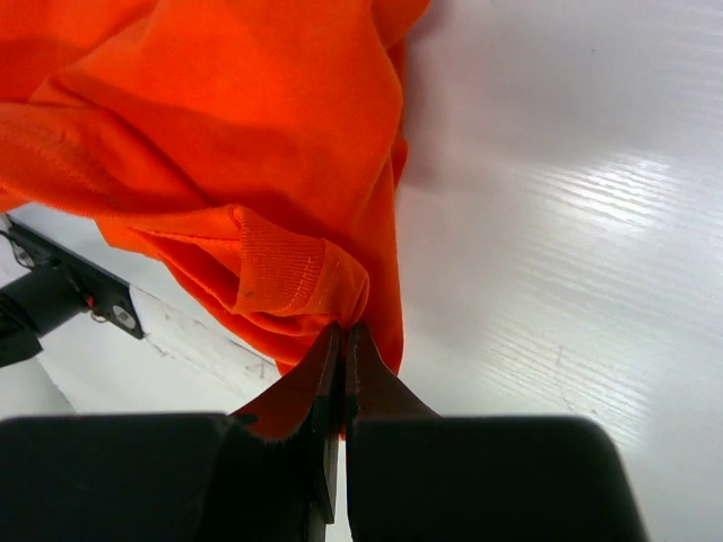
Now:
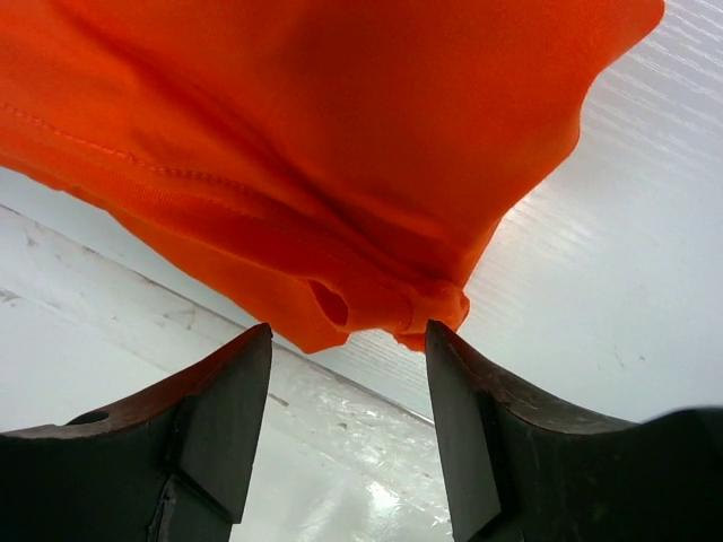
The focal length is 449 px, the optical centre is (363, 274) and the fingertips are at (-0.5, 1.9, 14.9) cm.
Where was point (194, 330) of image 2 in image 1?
[266, 378]
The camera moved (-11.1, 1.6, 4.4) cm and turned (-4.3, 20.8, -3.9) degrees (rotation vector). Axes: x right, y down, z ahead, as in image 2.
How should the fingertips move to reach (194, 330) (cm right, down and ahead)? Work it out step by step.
Same point in image 1: (266, 378)
Lens distortion: small
Without the rotation = (266, 378) rotated by (4.3, -20.8, 3.9) degrees = (68, 343)
Disparity in x = 68 - 194 = -126 px
Pixels from centre = 68 - 363 = -295 px
Depth = (focal length * move right - pixels from centre * move ahead) / disparity = (449 * (-11.1) - (-295) * 4.4) / (-126) = (-4983.9 - (-1298)) / (-126) = -3685.9 / (-126) = 29.3 cm
Right of the camera = (x - centre x) * depth / focal length = (194 - 363) * 29.3 / 449 = -11.0 cm
Down from the camera = (y - centre y) * depth / focal length = (330 - 274) * 29.3 / 449 = 3.7 cm
Offset = (right, down, depth) - fingertips = (-11.0, 3.7, 29.3) - (-0.5, 1.9, 14.9) = (-10.5, 1.8, 14.4) cm
Between the fingers? no
